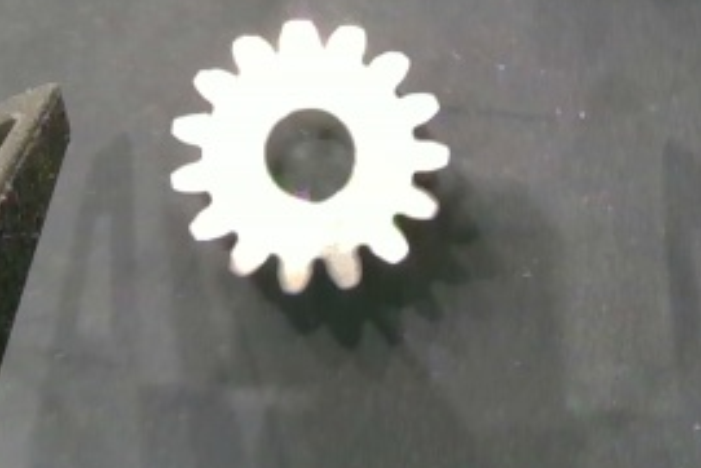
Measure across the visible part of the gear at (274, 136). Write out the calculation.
Physical size ~ 3.8 cm
Edges: (197, 89), (405, 216)
Size in pixels = sqrt((405 - 197)**2 + (216 - 89)**2) = 244 px
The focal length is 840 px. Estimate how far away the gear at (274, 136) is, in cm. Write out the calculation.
Depth = focal length * physical size / size in pixels = 840 * 3.8 / 244 = 13.1 cm
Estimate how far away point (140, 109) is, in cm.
15.8
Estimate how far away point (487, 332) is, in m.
0.153
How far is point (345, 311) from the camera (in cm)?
15.4
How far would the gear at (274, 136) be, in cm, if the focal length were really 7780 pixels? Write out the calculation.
Depth = focal length * physical size / size in pixels = 7780 * 3.8 / 244 = 121.2 cm
